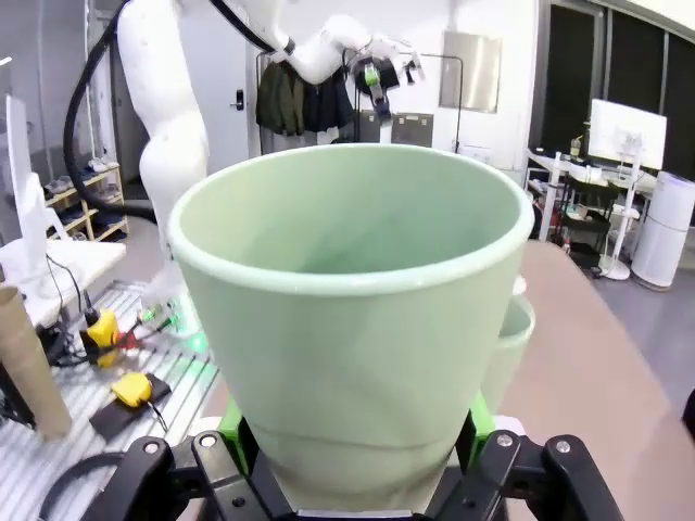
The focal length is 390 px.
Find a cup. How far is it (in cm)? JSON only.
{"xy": [339, 395], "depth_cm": 7.0}
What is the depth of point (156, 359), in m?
0.676
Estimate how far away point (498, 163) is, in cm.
390.5
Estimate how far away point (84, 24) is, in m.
2.344
